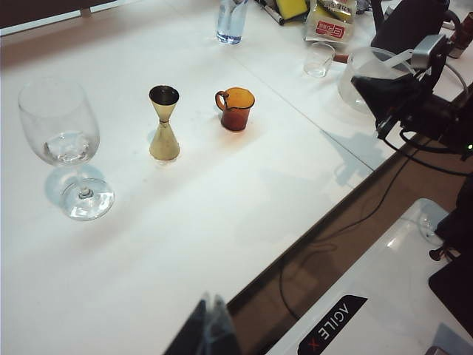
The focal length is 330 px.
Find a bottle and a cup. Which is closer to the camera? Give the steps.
Bottle: pixel (232, 14), depth ≈ 75.7 cm
Cup: pixel (239, 100), depth ≈ 63.3 cm
Depths: 63.3 < 75.7
Answer: cup
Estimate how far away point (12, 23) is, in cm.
68.6
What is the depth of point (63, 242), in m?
0.472
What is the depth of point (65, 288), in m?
0.438
